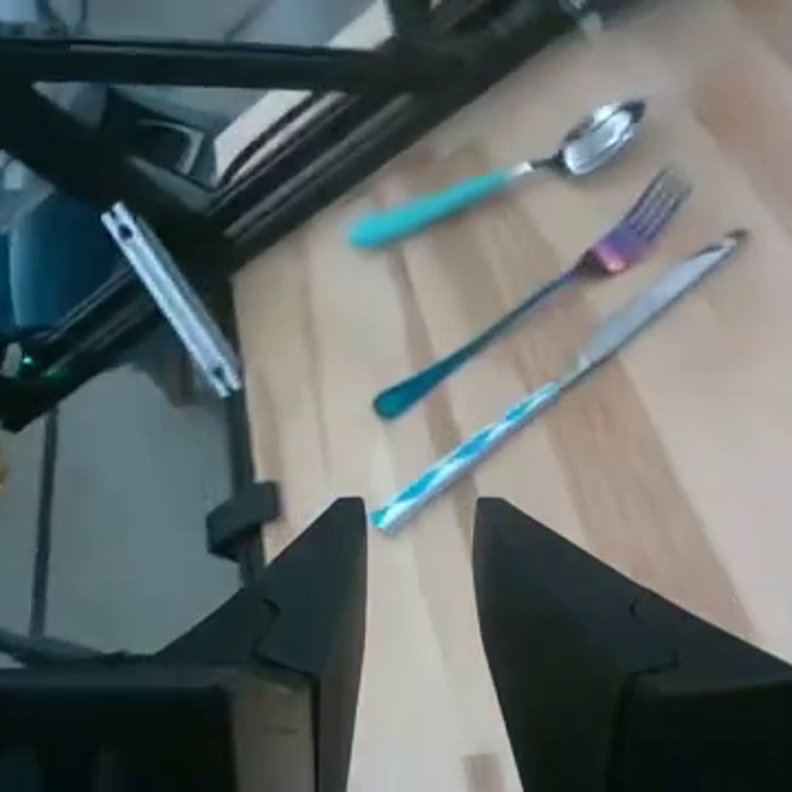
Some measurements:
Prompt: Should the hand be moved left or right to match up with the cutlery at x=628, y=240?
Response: right

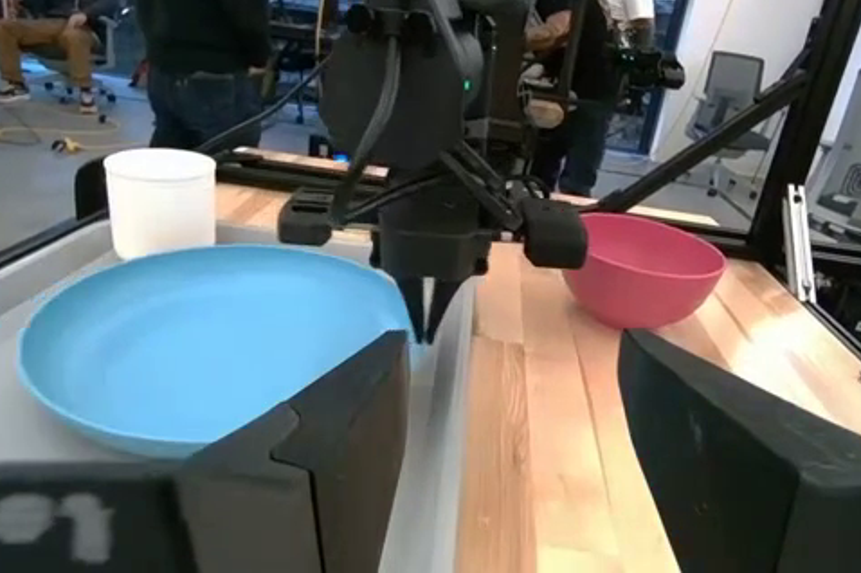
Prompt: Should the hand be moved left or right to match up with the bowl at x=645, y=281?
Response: right

